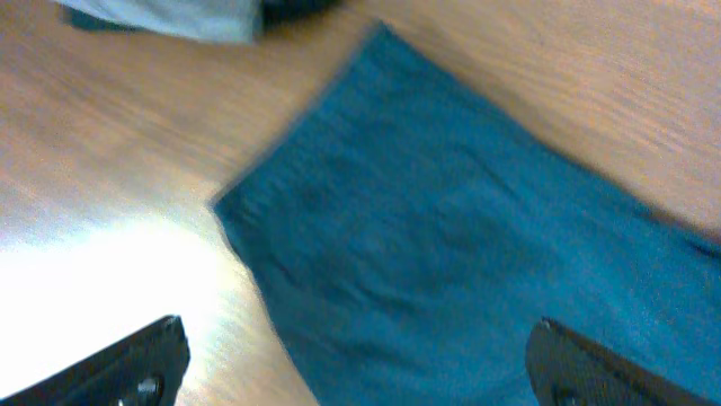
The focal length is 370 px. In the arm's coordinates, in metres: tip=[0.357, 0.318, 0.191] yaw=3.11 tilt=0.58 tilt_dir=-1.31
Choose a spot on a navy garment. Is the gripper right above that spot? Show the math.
Navy garment: at (421, 232)
Where the gripper would land: (404, 276)
Offset right in the picture ≈ 0.014 m
Offset up in the picture ≈ 0.034 m
Picture right, in the arm's axes = (cos(yaw), sin(yaw)) = (cos(3.11), sin(3.11)) = (-1.000, 0.032)
Picture up, in the arm's axes = (-sin(yaw), cos(yaw)) = (-0.032, -1.000)
Move = offset right × picture right + offset up × picture up = 0.014 × (-1.000, 0.032) + 0.034 × (-0.032, -1.000) = (-0.015, -0.034) m
Target = tip + move = (0.357, 0.318) + (-0.015, -0.034) = (0.342, 0.284) m
Distance to move = √((-0.015)² + (-0.034)²) = 0.037 m
Lined up (within 0.02 m)? 0.037 ≥ 0.02, so no
